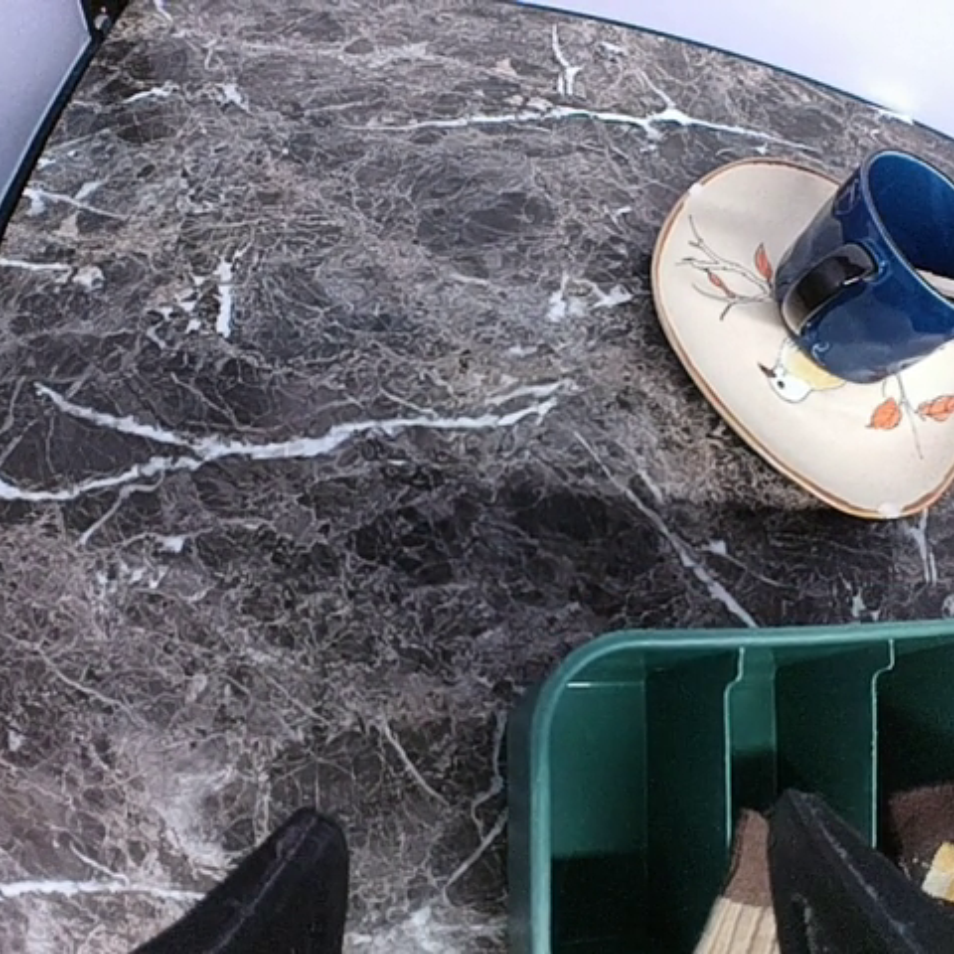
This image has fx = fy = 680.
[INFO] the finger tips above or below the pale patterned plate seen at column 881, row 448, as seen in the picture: Below.
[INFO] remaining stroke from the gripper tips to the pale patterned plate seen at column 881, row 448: 227 mm.
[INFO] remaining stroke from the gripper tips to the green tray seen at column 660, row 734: 117 mm.
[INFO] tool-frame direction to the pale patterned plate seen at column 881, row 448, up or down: Down.
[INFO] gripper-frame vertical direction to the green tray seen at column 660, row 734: Down.
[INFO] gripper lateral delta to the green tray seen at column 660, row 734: Right by 40 mm.
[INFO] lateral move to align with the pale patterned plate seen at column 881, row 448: Right by 163 mm.
